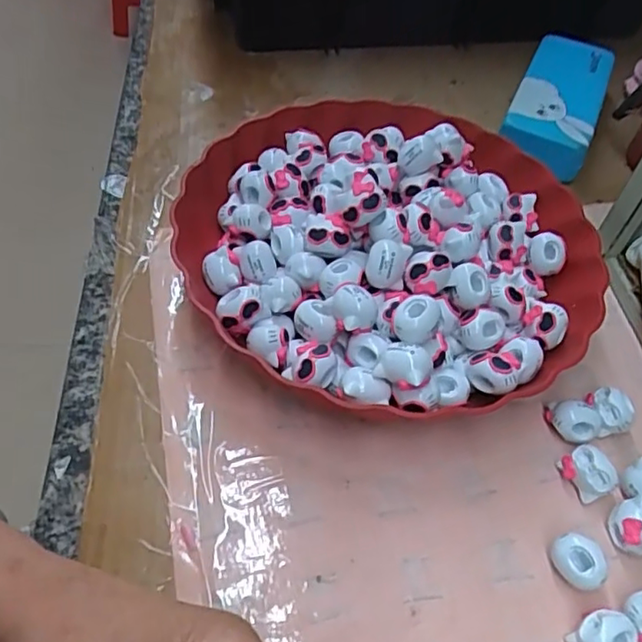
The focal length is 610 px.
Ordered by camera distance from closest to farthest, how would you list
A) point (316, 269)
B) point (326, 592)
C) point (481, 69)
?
point (326, 592) < point (316, 269) < point (481, 69)

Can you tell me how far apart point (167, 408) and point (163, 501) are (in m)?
0.05

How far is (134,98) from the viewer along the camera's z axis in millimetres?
518

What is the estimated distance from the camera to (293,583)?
27.4 centimetres

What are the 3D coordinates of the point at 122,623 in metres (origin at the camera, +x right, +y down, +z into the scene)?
(-0.067, 0.102, 0.206)

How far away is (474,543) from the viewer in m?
0.30

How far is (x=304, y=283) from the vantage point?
1.125ft

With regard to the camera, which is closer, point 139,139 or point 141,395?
point 141,395

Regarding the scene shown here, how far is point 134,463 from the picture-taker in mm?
305

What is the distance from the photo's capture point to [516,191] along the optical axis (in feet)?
1.39

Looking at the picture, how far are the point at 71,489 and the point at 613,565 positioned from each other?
0.27m

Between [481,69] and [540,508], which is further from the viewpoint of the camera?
[481,69]

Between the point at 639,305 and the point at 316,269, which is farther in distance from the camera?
the point at 639,305

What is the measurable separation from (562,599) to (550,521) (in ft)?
0.12

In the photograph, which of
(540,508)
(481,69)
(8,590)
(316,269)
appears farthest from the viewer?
(481,69)

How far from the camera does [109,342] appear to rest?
353 millimetres

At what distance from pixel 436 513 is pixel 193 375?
148 millimetres

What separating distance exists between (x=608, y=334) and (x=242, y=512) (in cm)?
25.7

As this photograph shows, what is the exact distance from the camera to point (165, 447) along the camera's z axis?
1.019 ft

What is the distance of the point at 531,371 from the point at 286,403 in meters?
0.13

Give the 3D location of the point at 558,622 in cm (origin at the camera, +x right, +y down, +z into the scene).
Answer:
(10.8, 13.7, 27.7)

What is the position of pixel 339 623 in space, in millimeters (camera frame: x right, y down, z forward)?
(8, 132, 267)

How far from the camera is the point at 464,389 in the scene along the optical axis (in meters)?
0.32
